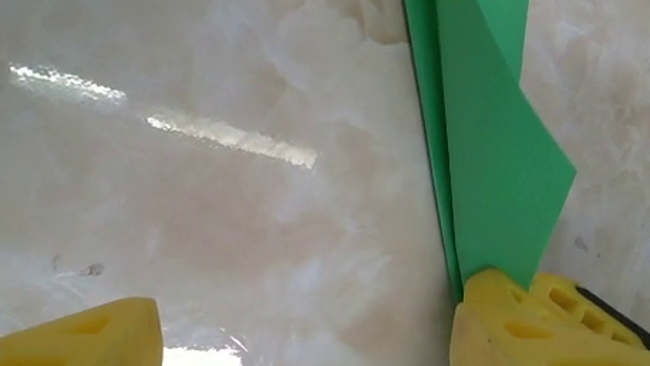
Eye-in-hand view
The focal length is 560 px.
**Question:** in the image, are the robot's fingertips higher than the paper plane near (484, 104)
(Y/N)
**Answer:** N

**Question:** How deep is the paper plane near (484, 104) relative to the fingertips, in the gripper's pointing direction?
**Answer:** 0.11 metres

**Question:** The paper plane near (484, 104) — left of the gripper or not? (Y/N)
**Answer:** N

